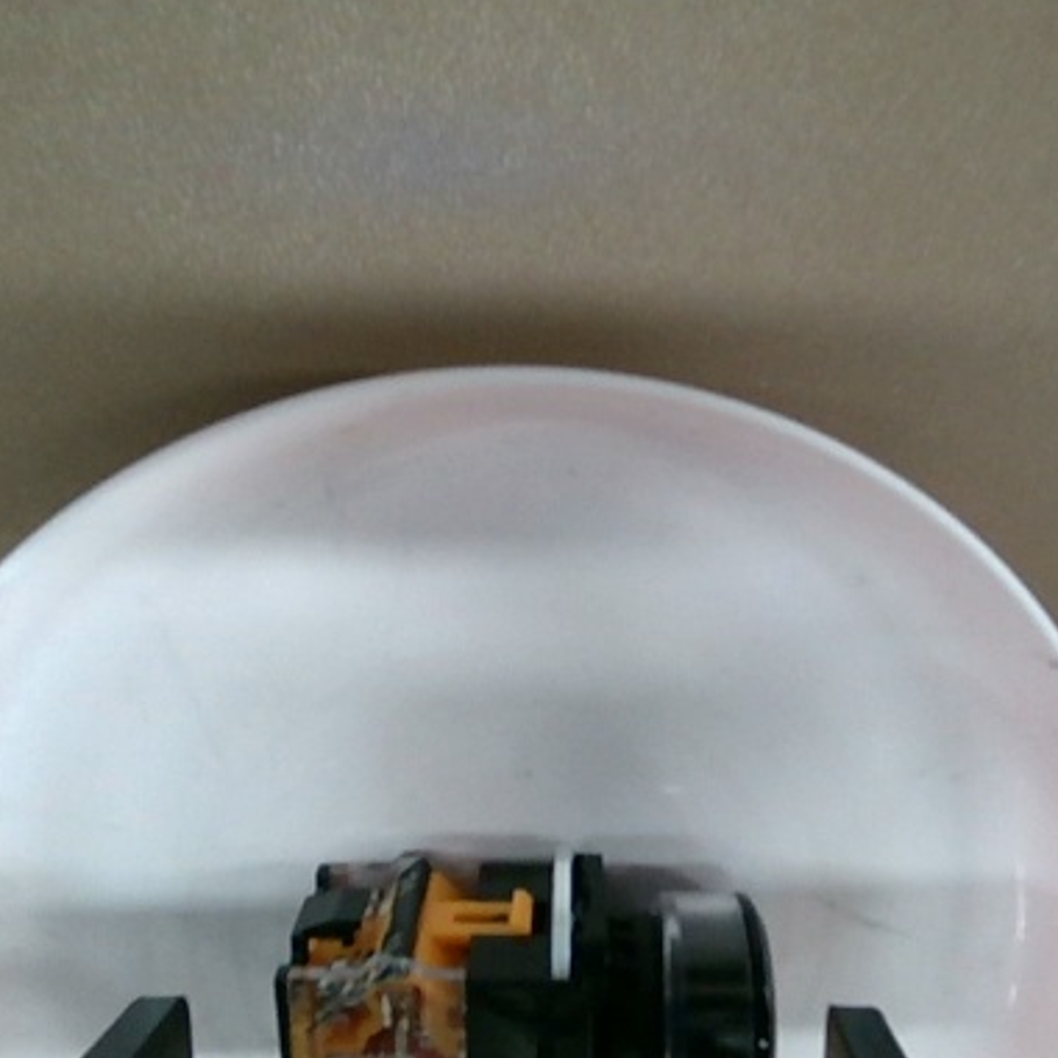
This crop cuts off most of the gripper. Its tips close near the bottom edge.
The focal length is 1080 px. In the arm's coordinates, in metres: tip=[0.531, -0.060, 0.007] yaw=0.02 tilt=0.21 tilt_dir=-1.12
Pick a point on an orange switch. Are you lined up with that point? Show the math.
Orange switch: at (522, 1017)
Spot straight below the gripper: (517, 1031)
Offset right in the picture ≈ 0.000 m
Offset up in the picture ≈ 0.016 m
Picture right, in the arm's axes = (cos(yaw), sin(yaw)) = (cos(0.02), sin(0.02)) = (1.000, 0.020)
Picture up, in the arm's axes = (-sin(yaw), cos(yaw)) = (-0.020, 1.000)
Move = offset right * picture right + offset up * picture up = 0.000 * (1.000, 0.020) + 0.016 * (-0.020, 1.000) = (0.000, 0.016) m
New position = tip + move = (0.531, -0.060) + (0.000, 0.016) = (0.531, -0.044) m
Length of the move = sqrt(0.000^2 + 0.016^2) = 0.016 m
Lined up (within 0.02 m)? 0.016 < 0.02, so yes
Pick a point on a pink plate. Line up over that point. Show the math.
Pink plate: at (190, 722)
Spot straight below the gripper: (517, 1031)
Offset right in the picture ≈ -0.045 m
Offset up in the picture ≈ 0.049 m
Picture right, in the arm's axes = (cos(yaw), sin(yaw)) = (cos(0.02), sin(0.02)) = (1.000, 0.020)
Picture up, in the arm's axes = (-sin(yaw), cos(yaw)) = (-0.020, 1.000)
Move = offset right * picture right + offset up * picture up = -0.045 * (1.000, 0.020) + 0.049 * (-0.020, 1.000) = (-0.046, 0.048) m
New position = tip + move = (0.531, -0.060) + (-0.046, 0.048) = (0.485, -0.012) m
Length of the move = sqrt((-0.046)^2 + 0.048^2) = 0.066 m
Lined up already (within 0.02 m)? 0.066 >= 0.02, so no
